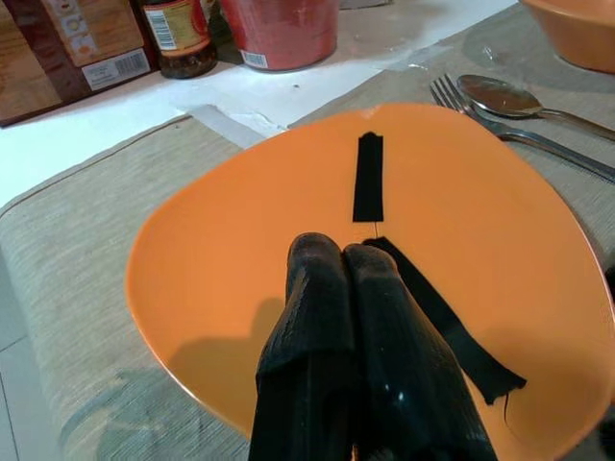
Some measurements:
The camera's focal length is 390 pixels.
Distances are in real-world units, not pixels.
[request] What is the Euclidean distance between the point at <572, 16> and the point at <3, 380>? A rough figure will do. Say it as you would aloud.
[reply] one hundred thirty-six centimetres
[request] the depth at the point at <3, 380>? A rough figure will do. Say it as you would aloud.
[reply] one hundred two centimetres
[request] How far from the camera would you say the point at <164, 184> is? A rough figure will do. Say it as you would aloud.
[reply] twenty-eight centimetres
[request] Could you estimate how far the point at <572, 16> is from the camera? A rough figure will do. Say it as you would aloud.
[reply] twenty-seven centimetres
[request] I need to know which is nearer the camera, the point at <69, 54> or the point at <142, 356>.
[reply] the point at <142, 356>
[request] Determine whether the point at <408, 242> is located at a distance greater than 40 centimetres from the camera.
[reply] no
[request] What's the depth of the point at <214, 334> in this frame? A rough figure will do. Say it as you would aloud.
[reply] eighteen centimetres
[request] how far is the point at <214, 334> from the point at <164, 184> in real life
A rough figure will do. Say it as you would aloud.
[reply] fourteen centimetres
